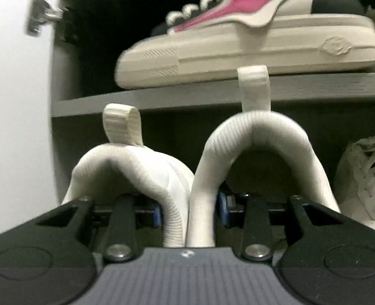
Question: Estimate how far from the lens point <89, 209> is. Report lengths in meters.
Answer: 0.081

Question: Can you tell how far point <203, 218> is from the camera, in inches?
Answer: 3.8

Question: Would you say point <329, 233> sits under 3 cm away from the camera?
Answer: No

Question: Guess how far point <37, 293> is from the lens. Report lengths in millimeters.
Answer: 41

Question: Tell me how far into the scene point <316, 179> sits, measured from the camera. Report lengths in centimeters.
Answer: 9.4

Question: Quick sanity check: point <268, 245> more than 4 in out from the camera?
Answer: No

